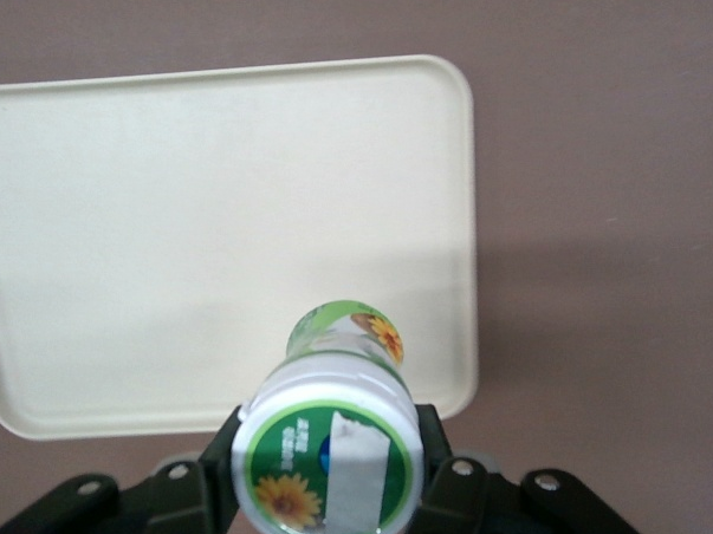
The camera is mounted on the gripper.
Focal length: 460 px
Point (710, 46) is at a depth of 30.5 cm.
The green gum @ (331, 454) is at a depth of 12.5 cm.
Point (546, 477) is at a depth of 9.9 cm.
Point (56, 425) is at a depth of 37.7 cm.
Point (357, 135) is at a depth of 32.3 cm.
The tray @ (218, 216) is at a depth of 33.8 cm.
